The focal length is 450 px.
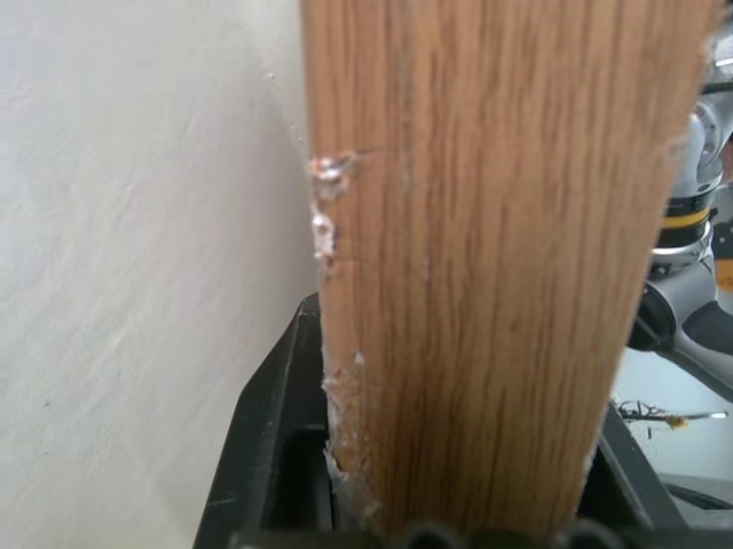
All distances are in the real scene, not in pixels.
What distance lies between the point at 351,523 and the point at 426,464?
0.051 ft

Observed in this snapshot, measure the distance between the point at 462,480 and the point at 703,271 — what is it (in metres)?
0.36

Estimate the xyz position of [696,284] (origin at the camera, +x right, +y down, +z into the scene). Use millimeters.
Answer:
(238, 6, 322)

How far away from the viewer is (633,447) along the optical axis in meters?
0.07

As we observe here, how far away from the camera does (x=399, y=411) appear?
55mm

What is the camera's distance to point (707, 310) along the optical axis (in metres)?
0.32

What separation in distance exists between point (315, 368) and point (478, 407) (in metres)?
0.03

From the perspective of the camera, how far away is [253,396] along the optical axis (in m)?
0.07

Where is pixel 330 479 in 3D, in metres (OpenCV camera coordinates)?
(-0.005, 0.028, 0.062)

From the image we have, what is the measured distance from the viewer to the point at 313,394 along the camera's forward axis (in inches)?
2.59

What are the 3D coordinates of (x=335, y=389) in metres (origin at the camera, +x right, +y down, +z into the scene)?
(-0.004, 0.014, 0.056)

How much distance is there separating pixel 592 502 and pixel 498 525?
0.049ft

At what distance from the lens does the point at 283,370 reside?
7.1 cm

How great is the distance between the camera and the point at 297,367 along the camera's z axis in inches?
2.75

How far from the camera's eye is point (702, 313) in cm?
32.0

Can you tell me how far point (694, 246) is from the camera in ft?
1.04
